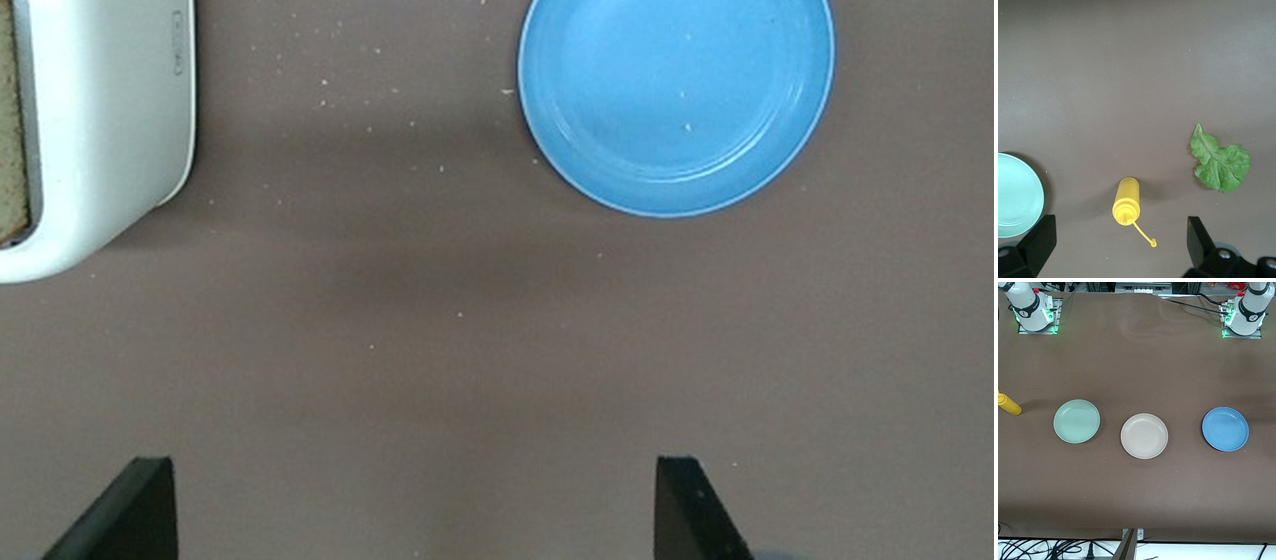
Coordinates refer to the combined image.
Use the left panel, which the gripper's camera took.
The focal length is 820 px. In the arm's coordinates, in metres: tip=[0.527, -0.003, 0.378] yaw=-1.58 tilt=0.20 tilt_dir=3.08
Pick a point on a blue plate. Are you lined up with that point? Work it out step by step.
Blue plate: pixel (673, 59)
Spot straight below the gripper: (458, 95)
Error right in the picture ≈ 0.140 m
Error up in the picture ≈ 0.021 m
Picture right, in the arm's axes = (cos(yaw), sin(yaw)) = (cos(-1.58), sin(-1.58)) = (-0.009, -1.000)
Picture up, in the arm's axes = (-sin(yaw), cos(yaw)) = (1.000, -0.009)
Move = error right × picture right + error up × picture up = 0.140 × (-0.009, -1.000) + 0.021 × (1.000, -0.009) = (0.020, -0.140) m
Goal = tip + move = (0.527, -0.003) + (0.020, -0.140) = (0.547, -0.143) m
Length of the move = √(0.020² + (-0.140)²) = 0.141 m
Lined up (within 0.02 m)? 0.141 ≥ 0.02, so no
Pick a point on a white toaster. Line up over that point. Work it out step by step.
White toaster: pixel (97, 11)
Spot straight below the gripper: (458, 95)
Error right in the picture ≈ -0.164 m
Error up in the picture ≈ 0.072 m
Picture right, in the arm's axes = (cos(yaw), sin(yaw)) = (cos(-1.58), sin(-1.58)) = (-0.009, -1.000)
Picture up, in the arm's axes = (-sin(yaw), cos(yaw)) = (1.000, -0.009)
Move = error right × picture right + error up × picture up = -0.164 × (-0.009, -1.000) + 0.072 × (1.000, -0.009) = (0.073, 0.163) m
Goal = tip + move = (0.527, -0.003) + (0.073, 0.163) = (0.600, 0.160) m
Length of the move = √(0.073² + 0.163²) = 0.179 m
Lined up already (within 0.02 m)? 0.179 ≥ 0.02, so no
